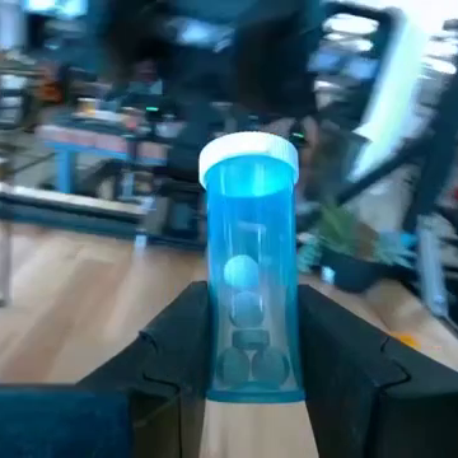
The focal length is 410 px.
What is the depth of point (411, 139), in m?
0.603
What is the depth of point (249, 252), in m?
0.095
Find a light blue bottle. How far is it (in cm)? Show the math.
Position in the image: (249, 166)
Opposite edges: (248, 132), (254, 402)
Span in the image = √((254 - 248)² + (402 - 132)²) = 270 px
True span ≈ 6.2 cm
Depth = focal length · true span / span in the image = 410 · 6.2 / 270 = 9.4 cm
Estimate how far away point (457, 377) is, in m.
0.063
